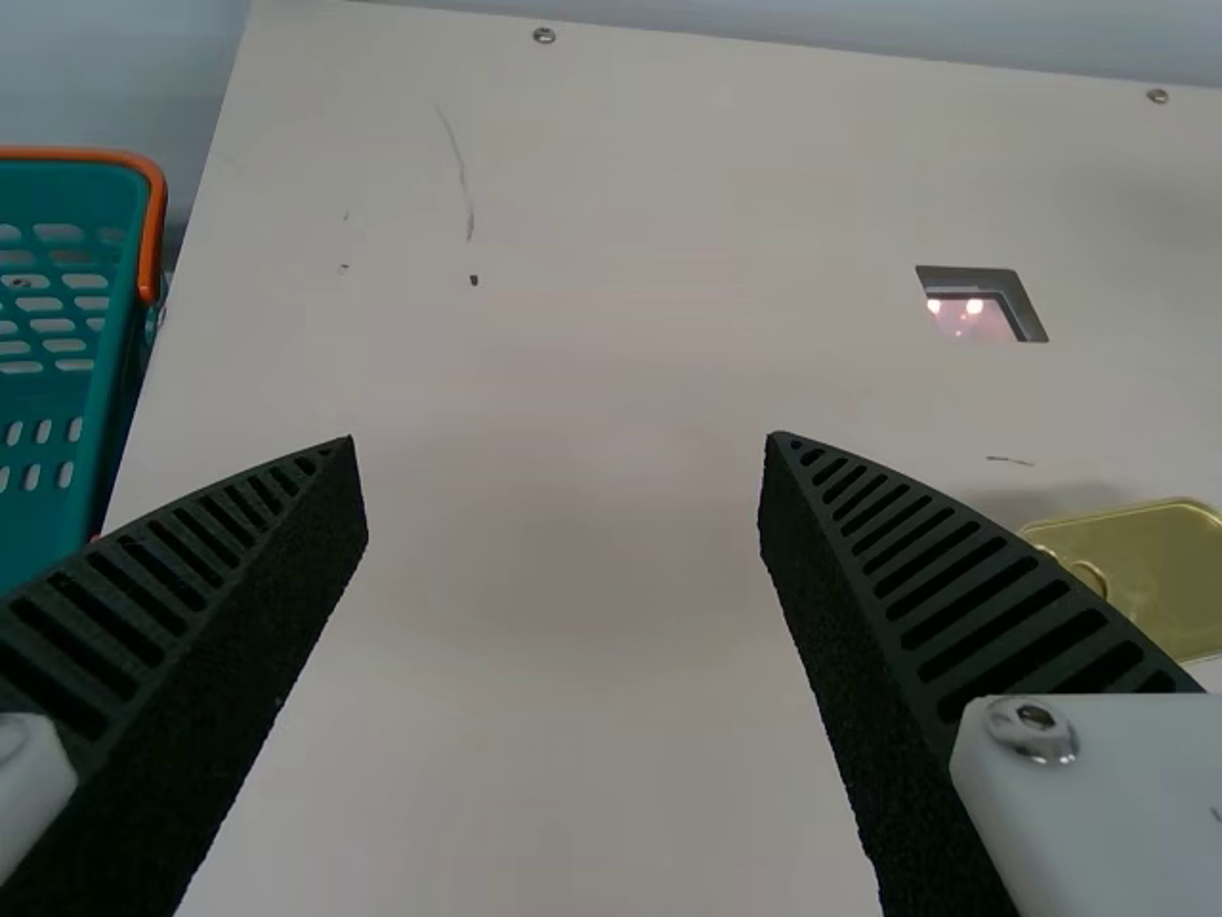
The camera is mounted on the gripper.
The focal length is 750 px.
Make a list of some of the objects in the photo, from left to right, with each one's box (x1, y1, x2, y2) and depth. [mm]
- teal plastic basket: [0, 147, 166, 594]; 440 mm
- gold metal tray: [1020, 499, 1222, 663]; 264 mm

